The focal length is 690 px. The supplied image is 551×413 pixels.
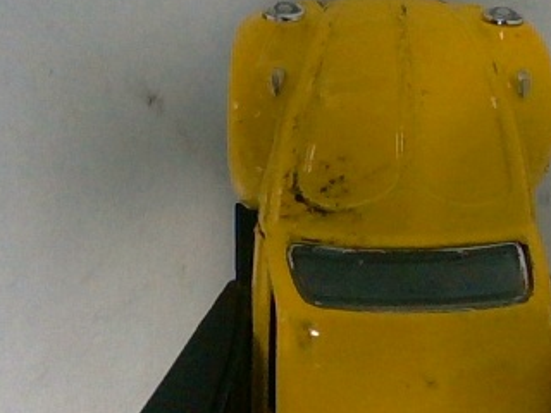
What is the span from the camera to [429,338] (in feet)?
0.258

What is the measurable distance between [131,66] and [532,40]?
6.1cm

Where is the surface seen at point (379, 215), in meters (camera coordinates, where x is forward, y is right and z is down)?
(0.085, 0.013, 0.001)

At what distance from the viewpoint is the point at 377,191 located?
0.279ft

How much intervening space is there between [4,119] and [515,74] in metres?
0.077

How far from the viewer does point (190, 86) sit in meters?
0.111

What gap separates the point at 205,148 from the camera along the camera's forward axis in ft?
0.374

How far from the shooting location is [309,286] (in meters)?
0.081

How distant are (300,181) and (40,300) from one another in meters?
0.051

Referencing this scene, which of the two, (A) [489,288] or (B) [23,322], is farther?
(B) [23,322]

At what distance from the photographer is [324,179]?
0.280 ft

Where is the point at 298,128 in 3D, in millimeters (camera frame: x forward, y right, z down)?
(86, 3, -10)

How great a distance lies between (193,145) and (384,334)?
0.164ft

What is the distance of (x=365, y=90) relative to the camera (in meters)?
0.086

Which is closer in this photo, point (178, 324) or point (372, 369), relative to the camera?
point (372, 369)

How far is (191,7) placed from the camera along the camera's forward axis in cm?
10.8

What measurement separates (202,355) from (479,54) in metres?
0.052

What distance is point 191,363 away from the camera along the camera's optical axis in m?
0.078

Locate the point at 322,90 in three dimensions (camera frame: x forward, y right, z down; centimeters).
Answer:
(8.7, 0.6, -1.5)

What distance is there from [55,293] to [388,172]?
0.193ft
